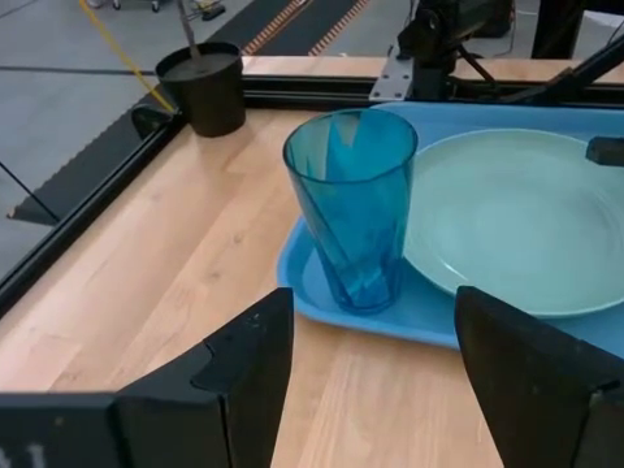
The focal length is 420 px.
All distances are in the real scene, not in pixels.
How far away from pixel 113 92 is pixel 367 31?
5.935 ft

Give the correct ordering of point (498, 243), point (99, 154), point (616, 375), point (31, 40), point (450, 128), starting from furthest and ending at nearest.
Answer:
1. point (31, 40)
2. point (99, 154)
3. point (450, 128)
4. point (498, 243)
5. point (616, 375)

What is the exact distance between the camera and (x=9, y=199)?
2.280 meters

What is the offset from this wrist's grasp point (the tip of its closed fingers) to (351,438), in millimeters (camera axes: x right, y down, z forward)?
(13, 127, 190)

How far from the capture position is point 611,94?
0.512 metres

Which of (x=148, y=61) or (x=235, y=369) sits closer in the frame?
(x=235, y=369)

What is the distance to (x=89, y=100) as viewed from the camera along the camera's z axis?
288.7cm

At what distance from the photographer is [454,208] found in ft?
1.410

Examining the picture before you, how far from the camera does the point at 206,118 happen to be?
0.599 m

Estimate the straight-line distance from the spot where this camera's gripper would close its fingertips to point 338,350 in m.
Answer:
0.254

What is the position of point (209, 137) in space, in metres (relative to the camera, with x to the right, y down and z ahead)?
(-0.148, -0.141, 0.624)

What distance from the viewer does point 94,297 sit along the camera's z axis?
44.0 cm

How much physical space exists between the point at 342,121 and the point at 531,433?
0.269m

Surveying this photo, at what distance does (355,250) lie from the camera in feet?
1.008

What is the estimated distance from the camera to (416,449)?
28.6 cm

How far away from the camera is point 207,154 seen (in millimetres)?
596

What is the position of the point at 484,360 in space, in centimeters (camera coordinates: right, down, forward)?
(3.6, 2.6, 8.5)

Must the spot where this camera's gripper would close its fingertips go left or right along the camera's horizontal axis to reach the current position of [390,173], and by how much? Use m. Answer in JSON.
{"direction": "right", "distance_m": 0.034}

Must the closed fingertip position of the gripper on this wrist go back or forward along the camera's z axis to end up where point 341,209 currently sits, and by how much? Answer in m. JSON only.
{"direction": "forward", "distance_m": 0.168}

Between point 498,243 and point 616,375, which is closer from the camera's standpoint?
point 616,375

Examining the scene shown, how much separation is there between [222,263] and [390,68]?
39.3 cm

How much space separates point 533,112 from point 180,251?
448 millimetres

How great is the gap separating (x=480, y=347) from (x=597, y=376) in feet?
0.095

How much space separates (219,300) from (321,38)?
2.996 meters

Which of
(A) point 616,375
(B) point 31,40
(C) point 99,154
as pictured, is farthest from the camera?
(B) point 31,40

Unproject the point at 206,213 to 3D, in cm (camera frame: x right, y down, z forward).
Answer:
(-12.5, -2.4, 50.7)

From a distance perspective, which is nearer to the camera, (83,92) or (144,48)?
(83,92)
